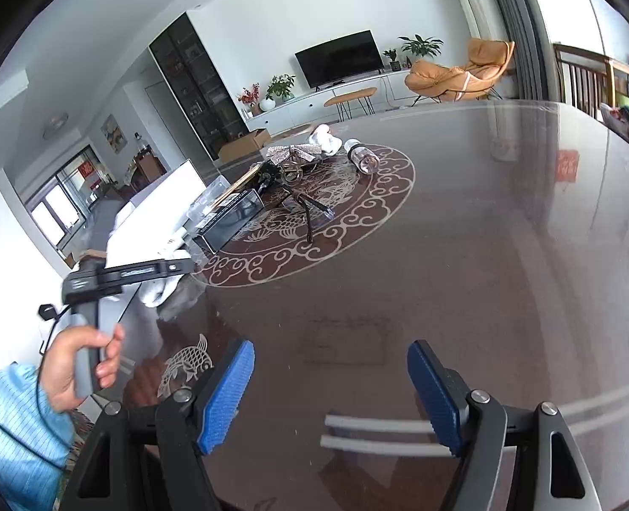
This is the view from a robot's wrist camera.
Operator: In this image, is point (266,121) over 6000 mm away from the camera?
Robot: no
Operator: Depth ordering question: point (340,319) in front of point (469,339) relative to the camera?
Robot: no
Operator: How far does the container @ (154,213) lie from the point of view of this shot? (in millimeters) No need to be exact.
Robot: 423
